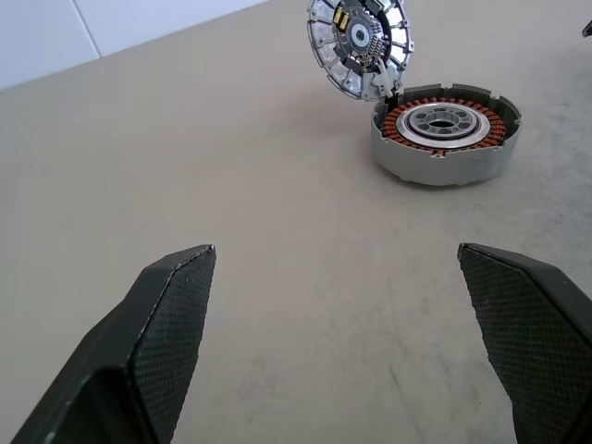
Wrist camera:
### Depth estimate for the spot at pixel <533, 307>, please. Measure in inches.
2.8 in

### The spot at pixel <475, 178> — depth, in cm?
21.9 cm

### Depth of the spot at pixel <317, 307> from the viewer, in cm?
17.4 cm

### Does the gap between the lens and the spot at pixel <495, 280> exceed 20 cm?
no

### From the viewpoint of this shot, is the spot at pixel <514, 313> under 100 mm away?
yes

